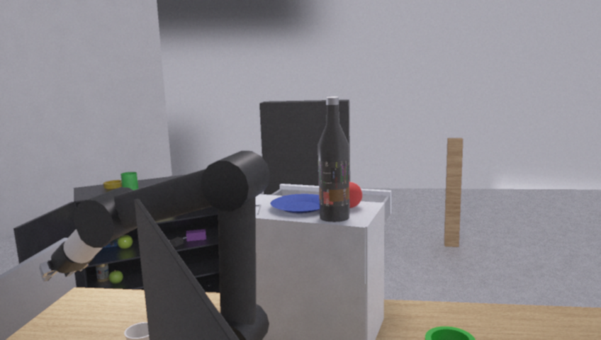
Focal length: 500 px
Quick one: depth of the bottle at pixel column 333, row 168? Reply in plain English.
The depth is 3.9 feet.
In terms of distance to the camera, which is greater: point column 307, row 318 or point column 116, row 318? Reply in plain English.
Point column 116, row 318 is further away.
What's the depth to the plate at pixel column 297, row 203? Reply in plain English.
It's 4.5 feet away.
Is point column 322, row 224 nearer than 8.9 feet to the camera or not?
yes
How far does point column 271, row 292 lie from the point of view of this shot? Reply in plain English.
4.3 feet, roughly.
